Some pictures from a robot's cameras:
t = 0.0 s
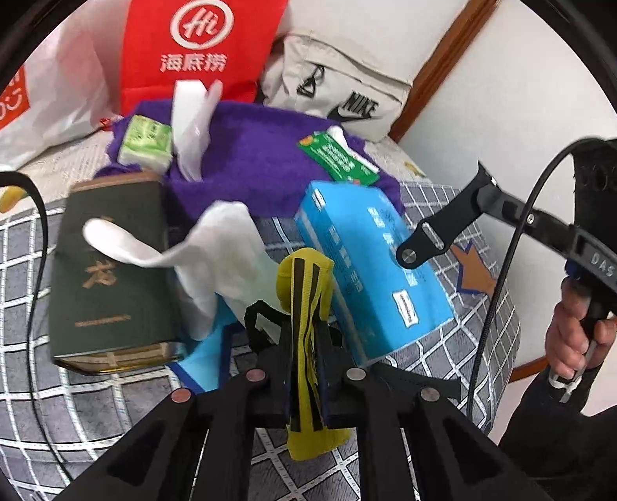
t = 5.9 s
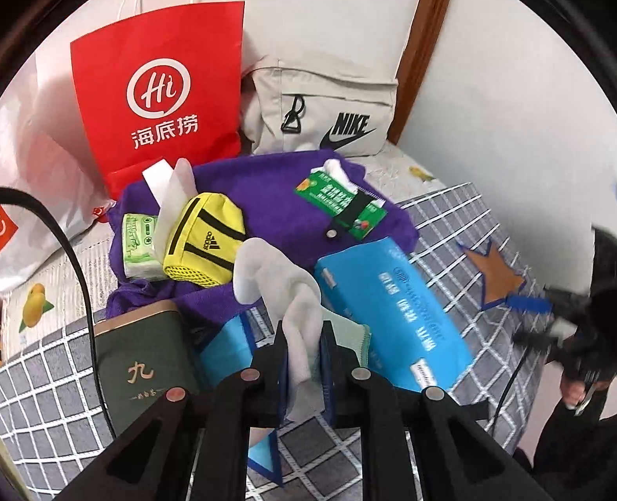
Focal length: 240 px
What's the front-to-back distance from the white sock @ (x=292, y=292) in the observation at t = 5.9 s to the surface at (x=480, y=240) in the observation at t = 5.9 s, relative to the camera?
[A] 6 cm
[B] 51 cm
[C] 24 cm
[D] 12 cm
[C]
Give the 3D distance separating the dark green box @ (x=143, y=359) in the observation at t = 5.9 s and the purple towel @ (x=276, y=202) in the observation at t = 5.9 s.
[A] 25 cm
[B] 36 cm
[A]
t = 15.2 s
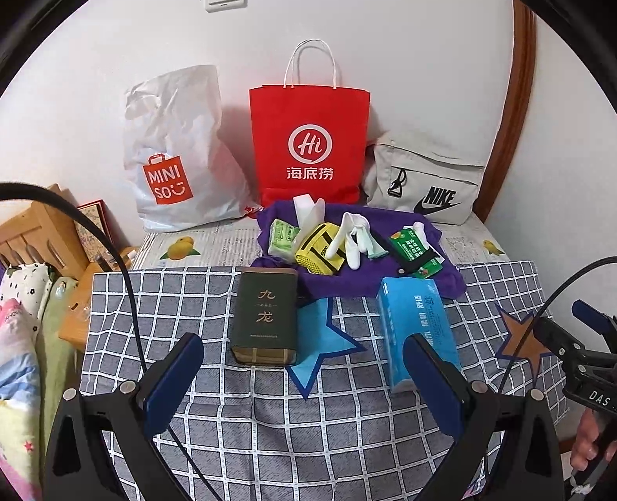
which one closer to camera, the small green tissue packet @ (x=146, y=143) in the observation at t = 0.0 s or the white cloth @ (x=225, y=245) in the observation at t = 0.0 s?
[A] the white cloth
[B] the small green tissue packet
[A]
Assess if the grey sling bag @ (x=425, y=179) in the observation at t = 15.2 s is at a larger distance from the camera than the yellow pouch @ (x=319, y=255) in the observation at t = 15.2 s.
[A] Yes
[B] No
[A]
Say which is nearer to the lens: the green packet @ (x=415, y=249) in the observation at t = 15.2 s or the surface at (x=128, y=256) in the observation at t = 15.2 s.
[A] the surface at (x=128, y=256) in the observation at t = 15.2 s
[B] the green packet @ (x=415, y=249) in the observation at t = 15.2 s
[B]
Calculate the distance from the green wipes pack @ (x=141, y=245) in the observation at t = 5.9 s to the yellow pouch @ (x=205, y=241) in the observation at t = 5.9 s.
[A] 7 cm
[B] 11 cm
[A]
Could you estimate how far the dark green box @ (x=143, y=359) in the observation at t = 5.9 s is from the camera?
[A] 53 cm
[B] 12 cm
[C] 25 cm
[B]
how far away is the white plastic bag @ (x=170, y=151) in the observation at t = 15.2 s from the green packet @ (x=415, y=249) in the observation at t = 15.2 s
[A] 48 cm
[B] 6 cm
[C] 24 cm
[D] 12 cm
[A]
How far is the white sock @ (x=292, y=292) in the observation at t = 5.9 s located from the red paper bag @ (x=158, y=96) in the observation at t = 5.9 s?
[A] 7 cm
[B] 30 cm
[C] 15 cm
[B]
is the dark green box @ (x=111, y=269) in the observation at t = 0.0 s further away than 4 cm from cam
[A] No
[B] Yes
[B]
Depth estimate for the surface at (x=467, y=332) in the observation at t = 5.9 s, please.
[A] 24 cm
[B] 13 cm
[A]
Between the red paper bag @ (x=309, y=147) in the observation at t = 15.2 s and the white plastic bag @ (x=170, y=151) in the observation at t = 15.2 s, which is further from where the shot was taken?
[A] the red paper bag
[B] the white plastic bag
[A]
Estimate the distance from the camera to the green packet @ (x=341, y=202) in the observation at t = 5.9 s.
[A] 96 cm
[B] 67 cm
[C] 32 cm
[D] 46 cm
[C]
